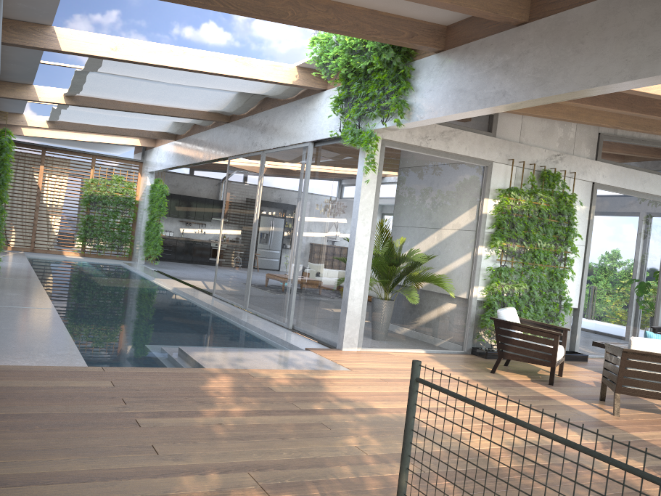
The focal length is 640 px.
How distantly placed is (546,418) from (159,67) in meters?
6.52

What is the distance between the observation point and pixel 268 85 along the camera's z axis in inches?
375

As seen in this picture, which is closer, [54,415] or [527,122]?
[54,415]

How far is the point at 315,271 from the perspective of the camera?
8.94 m

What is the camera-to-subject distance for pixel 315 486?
11.4 ft

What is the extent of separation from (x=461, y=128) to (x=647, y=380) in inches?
155

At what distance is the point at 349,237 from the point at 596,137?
4.34 m

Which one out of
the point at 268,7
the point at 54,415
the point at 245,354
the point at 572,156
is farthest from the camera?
the point at 572,156

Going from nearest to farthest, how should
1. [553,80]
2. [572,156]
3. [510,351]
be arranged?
[553,80] → [510,351] → [572,156]

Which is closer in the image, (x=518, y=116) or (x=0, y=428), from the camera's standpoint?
(x=0, y=428)

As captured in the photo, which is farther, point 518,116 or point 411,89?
point 518,116

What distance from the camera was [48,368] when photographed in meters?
5.26

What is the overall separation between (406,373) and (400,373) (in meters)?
0.08

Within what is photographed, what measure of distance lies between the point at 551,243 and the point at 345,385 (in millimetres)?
4543

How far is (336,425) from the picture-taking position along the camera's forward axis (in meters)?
4.66

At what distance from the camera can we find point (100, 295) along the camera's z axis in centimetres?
1109

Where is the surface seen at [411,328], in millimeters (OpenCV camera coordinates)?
(1047, 1048, 8426)

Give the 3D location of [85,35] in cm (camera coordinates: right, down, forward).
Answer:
(-289, -251, 748)

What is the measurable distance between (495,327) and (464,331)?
1.28 meters

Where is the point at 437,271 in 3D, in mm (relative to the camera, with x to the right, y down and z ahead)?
(1421, 317, 8572)

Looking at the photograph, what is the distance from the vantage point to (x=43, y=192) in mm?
18983

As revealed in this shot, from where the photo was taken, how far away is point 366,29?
20.5 feet

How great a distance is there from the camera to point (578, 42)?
511cm
